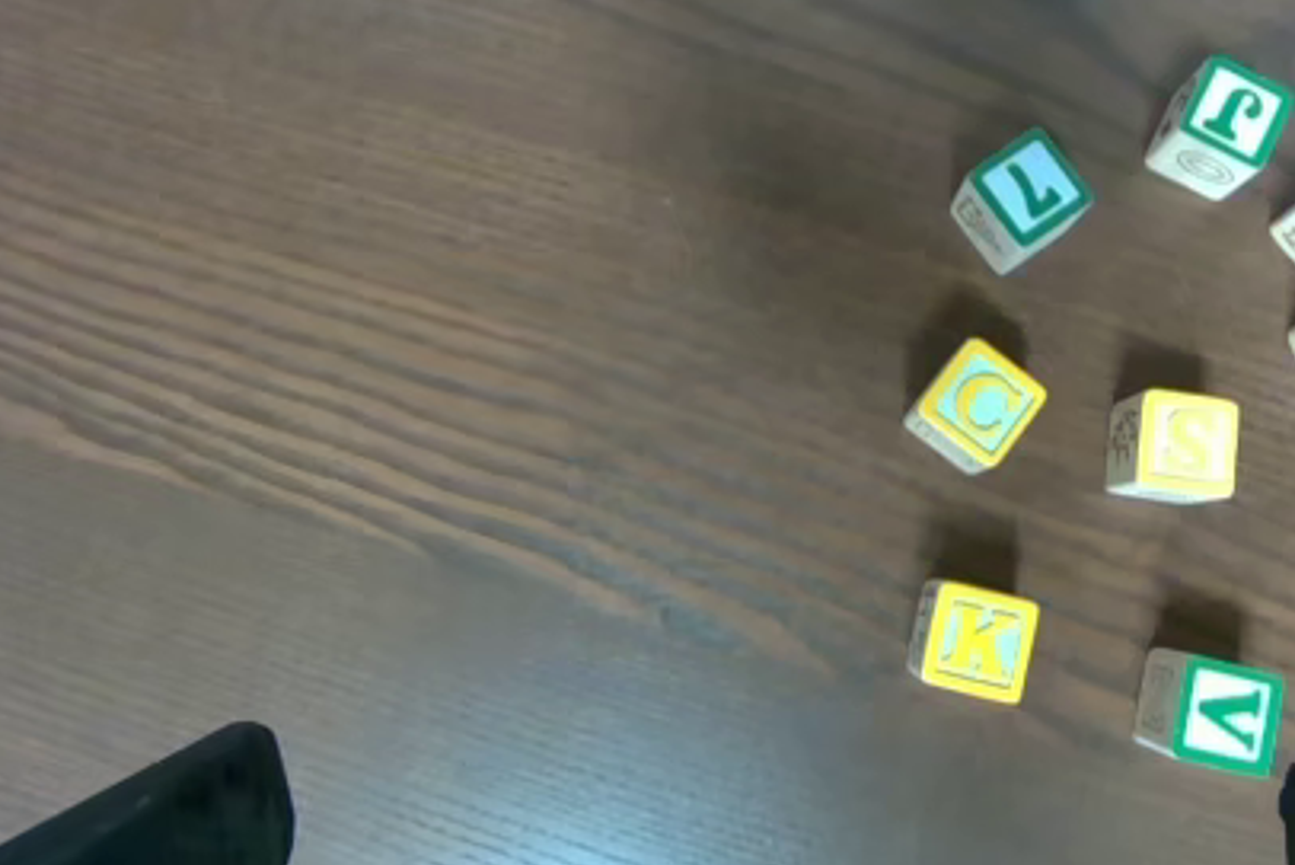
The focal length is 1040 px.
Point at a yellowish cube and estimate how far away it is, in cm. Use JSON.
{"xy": [974, 413], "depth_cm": 31.4}
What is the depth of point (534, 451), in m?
0.338
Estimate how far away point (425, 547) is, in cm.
33.3
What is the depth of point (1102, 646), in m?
0.334
